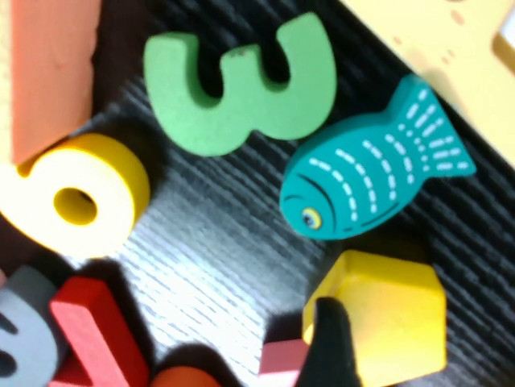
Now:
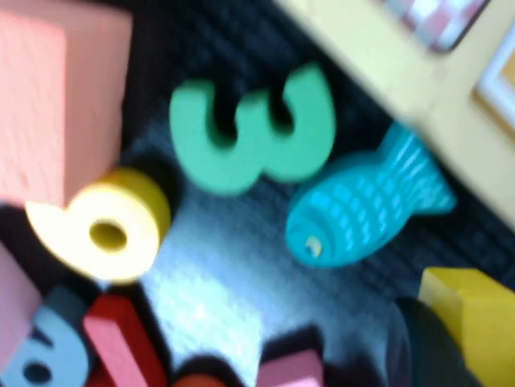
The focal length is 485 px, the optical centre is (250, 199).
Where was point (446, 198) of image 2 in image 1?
[464, 162]
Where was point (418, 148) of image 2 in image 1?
[433, 104]
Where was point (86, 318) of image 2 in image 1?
[53, 301]
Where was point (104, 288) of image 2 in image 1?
[76, 269]
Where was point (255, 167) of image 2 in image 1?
[244, 126]
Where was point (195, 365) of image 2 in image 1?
[179, 356]
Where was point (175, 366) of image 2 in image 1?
[158, 357]
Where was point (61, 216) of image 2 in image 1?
[20, 182]
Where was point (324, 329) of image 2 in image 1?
hidden
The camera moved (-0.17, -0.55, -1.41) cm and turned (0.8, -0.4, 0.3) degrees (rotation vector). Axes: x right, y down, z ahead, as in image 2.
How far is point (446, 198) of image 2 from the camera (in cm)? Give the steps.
Same point in image 1: (464, 162)
Lens distortion: small
Without the rotation = (464, 162) rotated by (-0.8, 0.4, -0.3) degrees = (468, 168)
Disparity in y = 168 − 198 = -30 px
Pixels from centre = 168 − 199 = -31 px
Depth = (focal length × move down − pixels from centre × move ahead) / disparity = (485 × (-0.55) − (-31) × (-1.41)) / (-30) = (-266.75 − 43.71) / (-30) = -310.46 / (-30) = 10.3 cm
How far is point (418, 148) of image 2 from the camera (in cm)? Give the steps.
Same point in image 1: (433, 104)
Lens distortion: small
Without the rotation = (433, 104) rotated by (-0.8, 0.4, -0.3) degrees = (436, 110)
Disparity in y = 110 − 148 = -38 px
Pixels from centre = 110 − 199 = -89 px
Depth = (focal length × move down − pixels from centre × move ahead) / disparity = (485 × (-0.55) − (-89) × (-1.41)) / (-38) = (-266.75 − 125.49) / (-38) = -392.24 / (-38) = 10.3 cm
